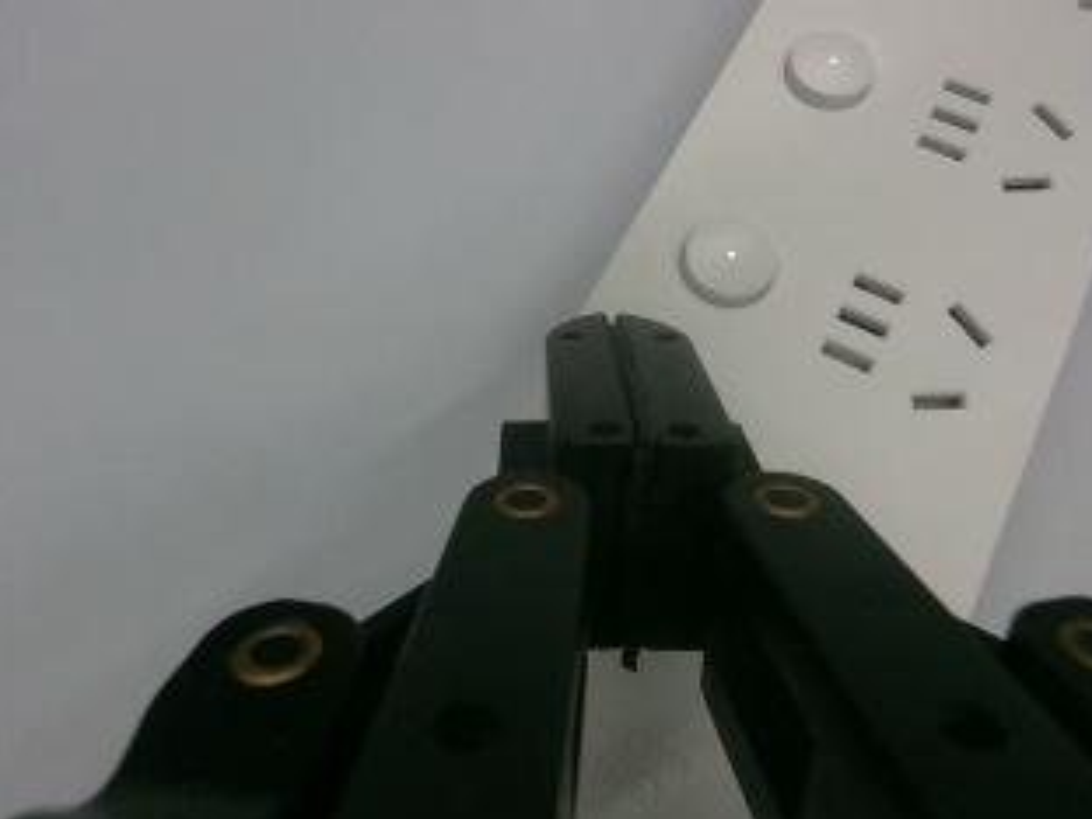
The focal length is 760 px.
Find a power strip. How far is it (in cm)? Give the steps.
Location: (862, 246)
Opposite edges: (669, 162), (1080, 310)
Apparent size = √((1080 - 669)² + (310 - 162)²) = 437 px
Physical size ≈ 6.8 cm
Distance = focal length × physical size / apparent size = 760 × 6.8 / 437 = 11.8 cm
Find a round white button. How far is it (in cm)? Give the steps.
Location: (831, 64)
Opposite edges: (789, 70), (873, 70)
Apparent size = 873 - 789 = 84 px
Physical size ≈ 1.4 cm
Distance = focal length × physical size / apparent size = 760 × 1.4 / 84 = 12.7 cm
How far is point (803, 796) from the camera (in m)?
0.062
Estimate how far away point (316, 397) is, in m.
0.148
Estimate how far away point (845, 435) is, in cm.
10.9
